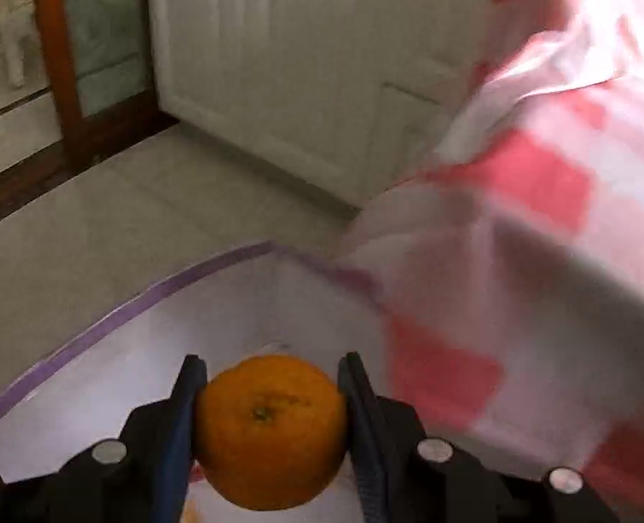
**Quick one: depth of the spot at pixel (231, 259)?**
26.1 cm

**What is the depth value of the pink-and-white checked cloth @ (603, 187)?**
15.9 cm

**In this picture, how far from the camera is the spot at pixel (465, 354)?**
14.9 cm

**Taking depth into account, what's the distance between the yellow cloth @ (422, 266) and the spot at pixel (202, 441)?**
not visible

